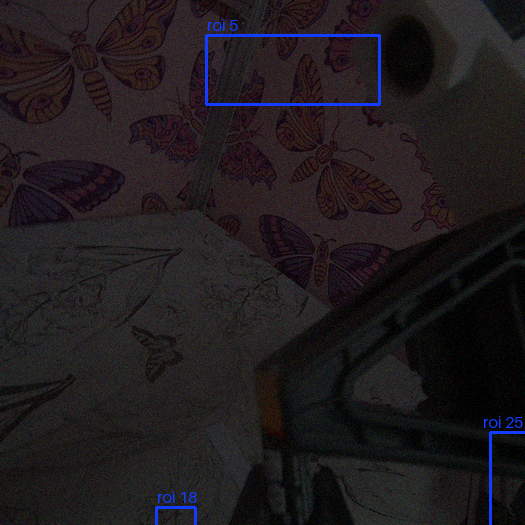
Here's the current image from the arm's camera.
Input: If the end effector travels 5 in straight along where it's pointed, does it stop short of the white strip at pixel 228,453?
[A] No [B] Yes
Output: B
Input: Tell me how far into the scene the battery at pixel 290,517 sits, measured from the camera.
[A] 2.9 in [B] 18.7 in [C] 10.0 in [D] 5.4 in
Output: A
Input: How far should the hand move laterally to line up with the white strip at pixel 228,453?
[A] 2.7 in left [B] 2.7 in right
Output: A
